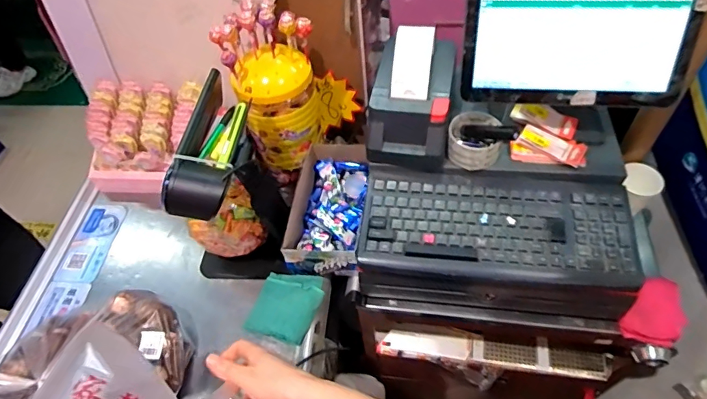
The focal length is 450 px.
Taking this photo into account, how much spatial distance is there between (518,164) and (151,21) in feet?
2.23

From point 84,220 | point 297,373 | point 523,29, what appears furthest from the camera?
point 84,220

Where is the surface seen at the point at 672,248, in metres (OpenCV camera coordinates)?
(0.616, 0.096, 0.838)

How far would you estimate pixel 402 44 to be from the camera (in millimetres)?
681

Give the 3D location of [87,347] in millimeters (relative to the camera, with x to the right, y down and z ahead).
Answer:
(-266, 148, 457)

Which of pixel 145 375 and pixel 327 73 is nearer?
pixel 145 375

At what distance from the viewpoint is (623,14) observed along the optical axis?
56.8 cm

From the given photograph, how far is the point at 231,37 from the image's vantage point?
0.69m

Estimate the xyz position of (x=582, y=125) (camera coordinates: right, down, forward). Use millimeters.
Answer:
(366, -118, 700)

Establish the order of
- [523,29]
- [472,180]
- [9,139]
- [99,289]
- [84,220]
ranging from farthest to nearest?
[9,139], [84,220], [99,289], [472,180], [523,29]

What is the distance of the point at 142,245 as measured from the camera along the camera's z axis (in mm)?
852

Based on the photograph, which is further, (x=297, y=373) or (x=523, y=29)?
(x=523, y=29)

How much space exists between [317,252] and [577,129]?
1.505 ft

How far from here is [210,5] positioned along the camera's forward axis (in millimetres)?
776

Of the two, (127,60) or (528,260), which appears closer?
(528,260)

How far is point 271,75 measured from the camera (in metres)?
0.75

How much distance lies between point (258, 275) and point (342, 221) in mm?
173

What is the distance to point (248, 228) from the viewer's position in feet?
2.40

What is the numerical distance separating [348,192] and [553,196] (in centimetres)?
35.1

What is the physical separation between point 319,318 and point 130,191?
47.4 centimetres

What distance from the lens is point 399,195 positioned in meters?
0.68

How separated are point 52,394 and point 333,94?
26.64 inches

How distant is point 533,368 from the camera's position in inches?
33.48
